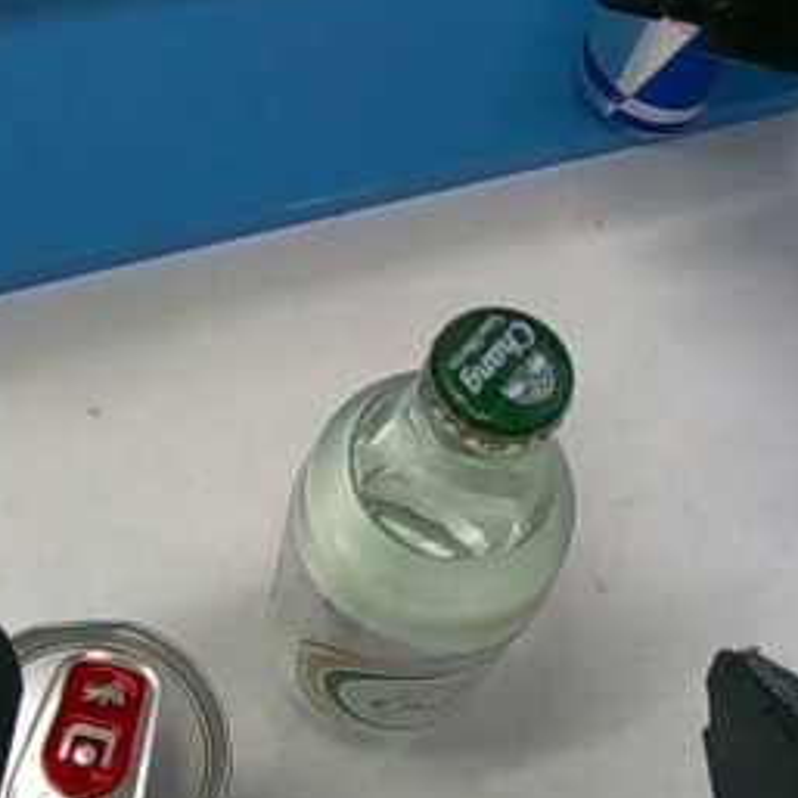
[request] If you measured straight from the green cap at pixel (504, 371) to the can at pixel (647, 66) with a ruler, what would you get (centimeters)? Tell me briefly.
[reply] 25.8 cm
